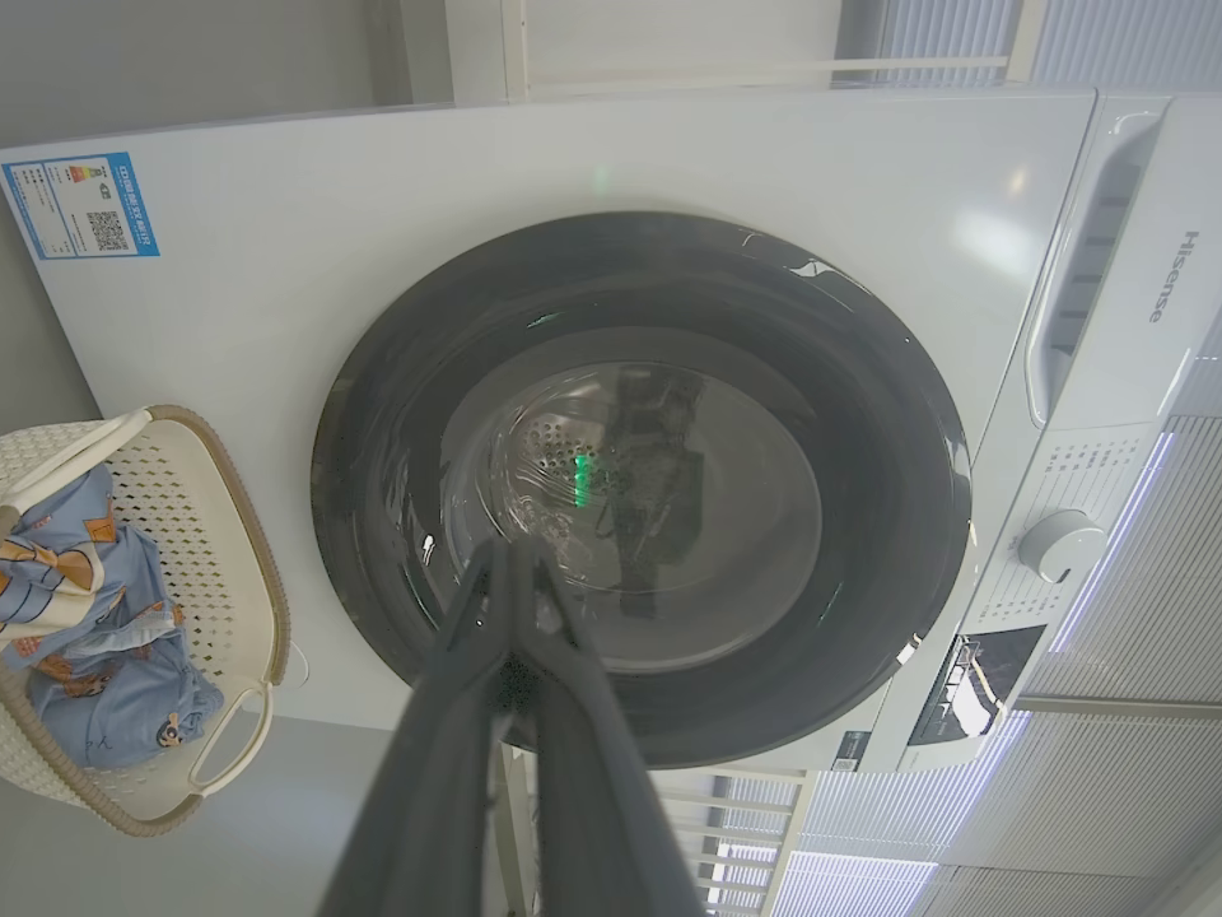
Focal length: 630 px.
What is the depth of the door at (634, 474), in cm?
41.8
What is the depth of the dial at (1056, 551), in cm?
42.3
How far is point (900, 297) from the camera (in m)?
0.363
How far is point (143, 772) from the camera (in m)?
0.471
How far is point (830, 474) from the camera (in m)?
0.429
